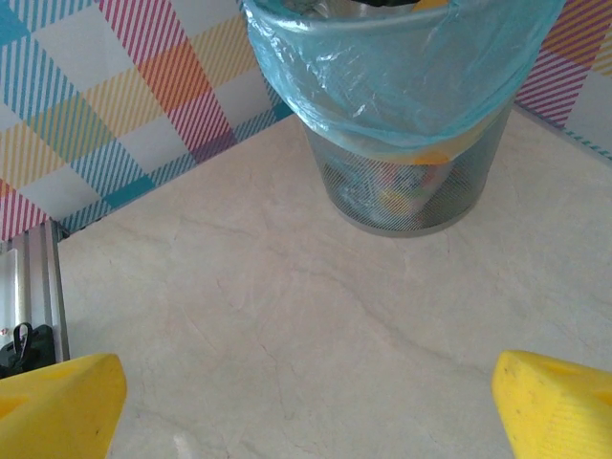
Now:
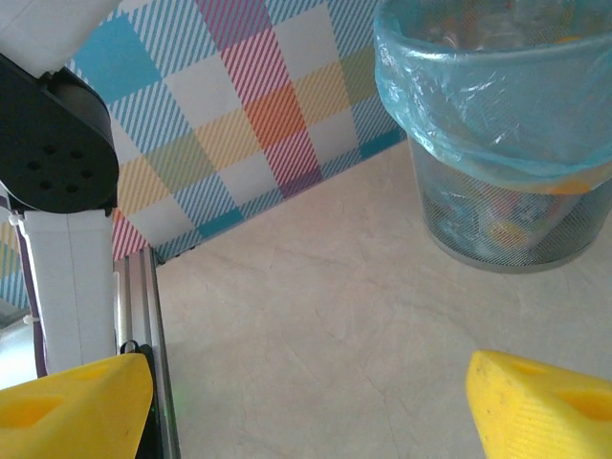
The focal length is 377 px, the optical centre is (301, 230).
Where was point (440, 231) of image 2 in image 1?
[336, 198]
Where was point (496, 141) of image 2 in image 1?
[359, 112]
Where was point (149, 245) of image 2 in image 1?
[51, 218]
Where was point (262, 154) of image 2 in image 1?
[166, 118]
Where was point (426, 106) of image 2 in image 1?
[289, 74]
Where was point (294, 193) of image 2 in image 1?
[207, 158]
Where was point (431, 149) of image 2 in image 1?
[304, 118]
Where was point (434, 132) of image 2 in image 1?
[302, 101]
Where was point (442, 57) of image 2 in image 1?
[290, 25]
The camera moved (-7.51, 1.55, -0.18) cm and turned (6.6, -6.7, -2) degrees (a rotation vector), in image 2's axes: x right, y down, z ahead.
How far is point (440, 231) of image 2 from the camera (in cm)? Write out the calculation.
In image 1: (336, 198)
Lens distortion: small
Without the rotation = (336, 198) rotated by (-6.6, 6.7, 2) degrees = (381, 243)
Disparity in x = 381 - 440 = -59 px
Pixels from centre = 381 - 301 = 80 px
Depth = (focal length × move right - pixels from centre × move ahead) / disparity = (377 × (-7.51) - 80 × (-0.18)) / (-59) = (-2831.27 - (-14.4)) / (-59) = -2816.87 / (-59) = 47.7 cm
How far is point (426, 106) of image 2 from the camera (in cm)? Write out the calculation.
In image 1: (289, 74)
Lens distortion: small
Without the rotation = (289, 74) rotated by (-6.6, 6.7, 2) degrees = (337, 123)
Disparity in x = 337 - 426 = -89 px
Pixels from centre = 337 - 301 = 36 px
Depth = (focal length × move right - pixels from centre × move ahead) / disparity = (377 × (-7.51) - 36 × (-0.18)) / (-89) = (-2831.27 - (-6.48)) / (-89) = -2824.79 / (-89) = 31.7 cm
